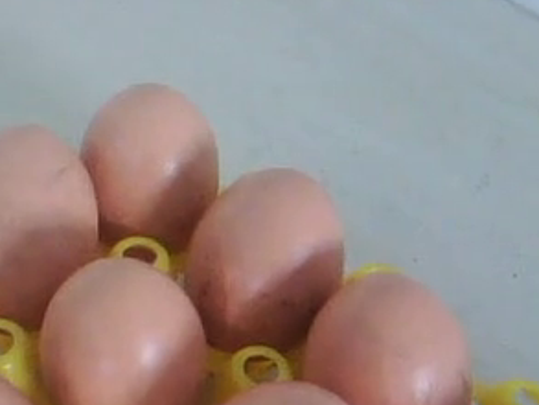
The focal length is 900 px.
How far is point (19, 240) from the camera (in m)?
0.230
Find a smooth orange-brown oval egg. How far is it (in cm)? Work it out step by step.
Pixel: (149, 146)
Edge pixels: (149, 83), (149, 234)
Apparent size = 234 - 83 = 151 px
Physical size: about 4.2 cm
Distance from the camera = focal length * physical size / apparent size = 900 * 4.2 / 151 = 25.0 cm
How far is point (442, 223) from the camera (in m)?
0.325
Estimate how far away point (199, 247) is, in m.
0.238
